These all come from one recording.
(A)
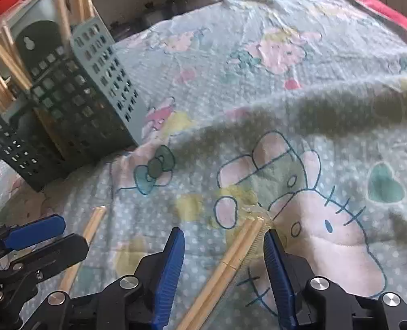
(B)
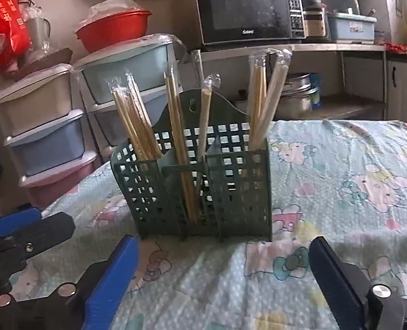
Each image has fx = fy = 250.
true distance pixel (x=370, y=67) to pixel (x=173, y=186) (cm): 156.5
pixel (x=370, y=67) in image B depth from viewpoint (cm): 121.8
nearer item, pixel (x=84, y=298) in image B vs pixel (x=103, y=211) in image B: pixel (x=84, y=298) in image B
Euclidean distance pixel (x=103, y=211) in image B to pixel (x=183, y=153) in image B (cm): 19.2
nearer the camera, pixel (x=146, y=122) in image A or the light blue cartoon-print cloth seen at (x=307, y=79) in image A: light blue cartoon-print cloth seen at (x=307, y=79) in image A
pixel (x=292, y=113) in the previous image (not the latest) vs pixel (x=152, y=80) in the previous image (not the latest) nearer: pixel (x=292, y=113) in the previous image (not the latest)
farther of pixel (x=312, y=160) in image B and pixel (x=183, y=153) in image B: pixel (x=312, y=160) in image B
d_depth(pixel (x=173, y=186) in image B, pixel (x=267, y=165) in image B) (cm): 4.3
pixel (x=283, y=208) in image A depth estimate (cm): 13.3
